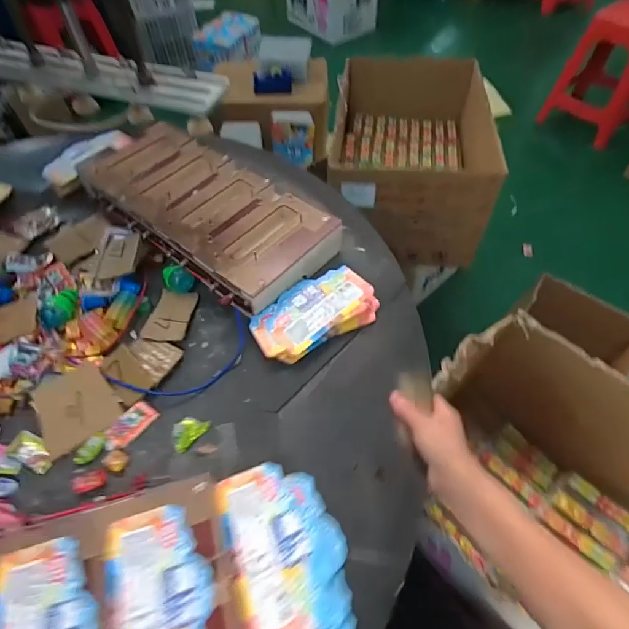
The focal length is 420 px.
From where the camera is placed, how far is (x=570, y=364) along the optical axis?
0.691 metres

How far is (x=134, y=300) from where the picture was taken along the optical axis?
57.9cm

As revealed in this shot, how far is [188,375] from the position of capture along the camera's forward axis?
0.516 m

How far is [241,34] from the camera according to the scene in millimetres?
2314

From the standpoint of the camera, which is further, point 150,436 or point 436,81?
point 436,81

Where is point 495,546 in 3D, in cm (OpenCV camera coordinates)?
(16.7, 21.4, 38.6)

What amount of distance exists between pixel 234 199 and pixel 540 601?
1.948 feet

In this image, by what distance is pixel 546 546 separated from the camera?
1.205 ft

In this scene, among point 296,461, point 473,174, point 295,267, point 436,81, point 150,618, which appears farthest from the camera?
point 436,81

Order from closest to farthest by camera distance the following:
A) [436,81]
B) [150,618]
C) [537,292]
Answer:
[150,618] < [537,292] < [436,81]

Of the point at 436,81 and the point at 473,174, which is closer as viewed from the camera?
the point at 473,174

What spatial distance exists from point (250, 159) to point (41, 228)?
1.210 feet

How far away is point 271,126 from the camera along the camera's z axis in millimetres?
1817

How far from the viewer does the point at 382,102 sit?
4.862 feet

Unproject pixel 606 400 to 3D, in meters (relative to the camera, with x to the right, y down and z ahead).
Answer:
(0.488, 0.144, 0.698)

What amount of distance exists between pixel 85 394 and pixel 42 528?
15.4cm

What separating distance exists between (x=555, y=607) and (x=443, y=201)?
86.2cm

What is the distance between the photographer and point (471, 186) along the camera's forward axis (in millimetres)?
979

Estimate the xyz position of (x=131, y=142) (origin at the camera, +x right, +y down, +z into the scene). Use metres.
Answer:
(-0.333, -0.313, 0.760)

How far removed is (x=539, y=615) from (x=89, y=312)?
1.950 ft

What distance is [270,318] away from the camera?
0.546m

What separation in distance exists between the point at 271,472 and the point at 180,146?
572mm

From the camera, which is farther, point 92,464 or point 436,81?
point 436,81
